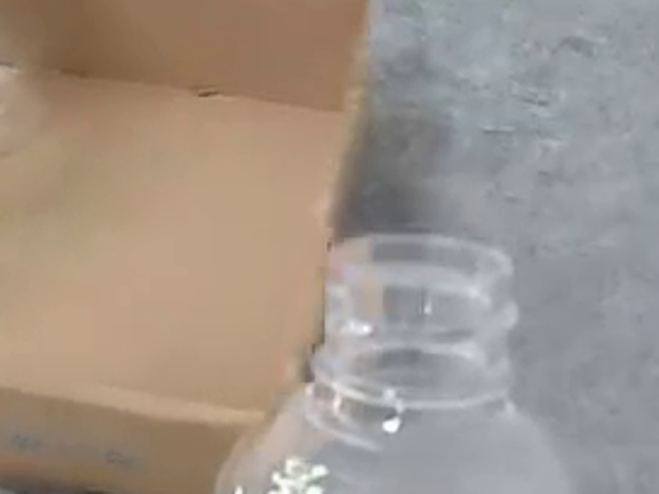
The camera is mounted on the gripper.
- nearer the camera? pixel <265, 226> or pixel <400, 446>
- Pixel <400, 446>
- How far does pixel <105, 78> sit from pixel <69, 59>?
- 1.3 cm
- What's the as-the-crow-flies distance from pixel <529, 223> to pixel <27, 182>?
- 14.8 cm
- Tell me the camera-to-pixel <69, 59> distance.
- 35.5 cm
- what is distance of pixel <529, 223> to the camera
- 31.3 cm
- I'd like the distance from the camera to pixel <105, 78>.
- 35.6 cm
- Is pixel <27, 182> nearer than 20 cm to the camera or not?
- No
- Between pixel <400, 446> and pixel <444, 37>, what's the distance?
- 25.6 cm
